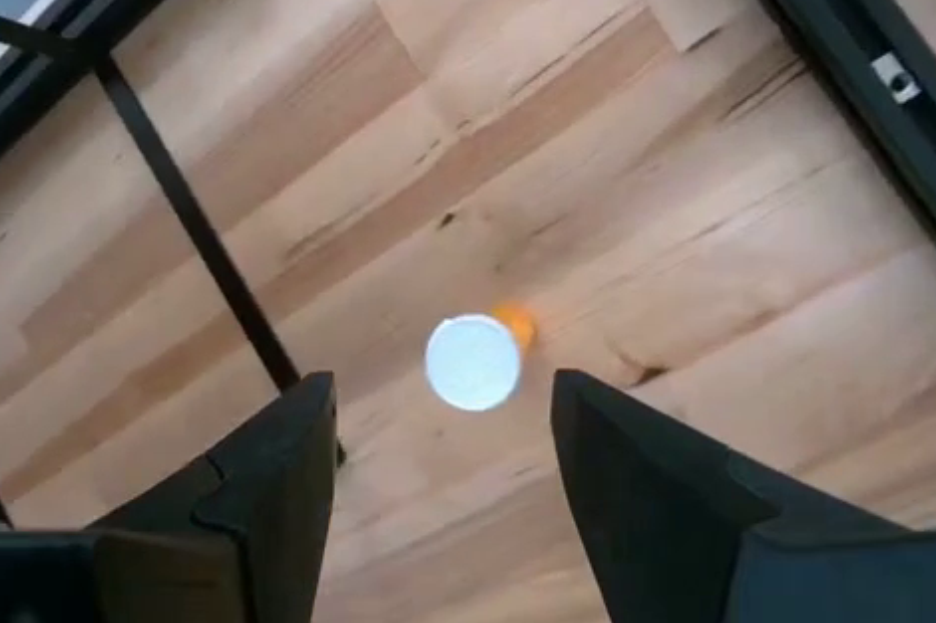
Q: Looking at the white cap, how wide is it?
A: 1.0 inches
